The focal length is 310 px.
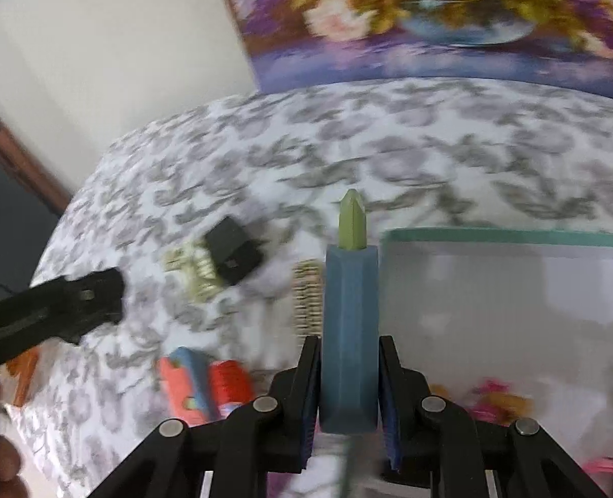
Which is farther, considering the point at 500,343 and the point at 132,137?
the point at 132,137

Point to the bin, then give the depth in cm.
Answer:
[541, 311], 16.2 cm

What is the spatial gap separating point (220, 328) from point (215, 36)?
0.462 metres

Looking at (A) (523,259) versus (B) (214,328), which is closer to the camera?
(A) (523,259)

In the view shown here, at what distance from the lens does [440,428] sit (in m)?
0.060

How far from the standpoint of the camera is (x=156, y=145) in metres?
0.513

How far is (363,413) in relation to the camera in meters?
0.087

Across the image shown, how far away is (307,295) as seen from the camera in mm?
223

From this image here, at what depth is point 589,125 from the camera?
21.7cm

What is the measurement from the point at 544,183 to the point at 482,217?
0.074 metres

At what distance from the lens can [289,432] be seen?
68 millimetres

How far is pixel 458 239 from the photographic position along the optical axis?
19.5 cm

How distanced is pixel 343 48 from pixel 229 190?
0.240 m

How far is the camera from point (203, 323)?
264 millimetres

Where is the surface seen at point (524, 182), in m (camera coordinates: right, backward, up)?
(0.185, -0.217, 0.060)

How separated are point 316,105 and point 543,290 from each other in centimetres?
34.0

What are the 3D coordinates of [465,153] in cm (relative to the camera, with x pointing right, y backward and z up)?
(14.6, -25.4, 9.1)

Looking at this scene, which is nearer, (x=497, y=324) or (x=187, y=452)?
(x=187, y=452)
